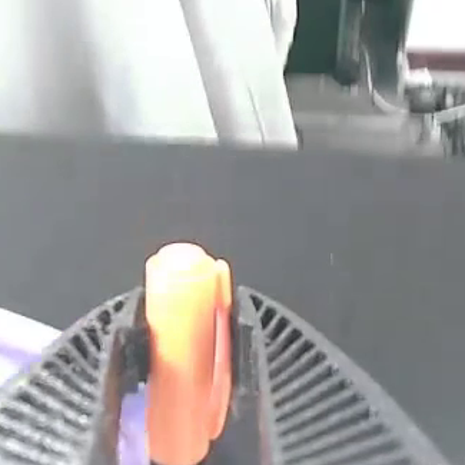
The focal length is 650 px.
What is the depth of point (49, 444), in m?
0.086
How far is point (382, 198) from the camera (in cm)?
41.4
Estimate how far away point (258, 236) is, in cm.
40.2
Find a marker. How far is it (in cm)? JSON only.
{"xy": [186, 284], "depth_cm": 11.6}
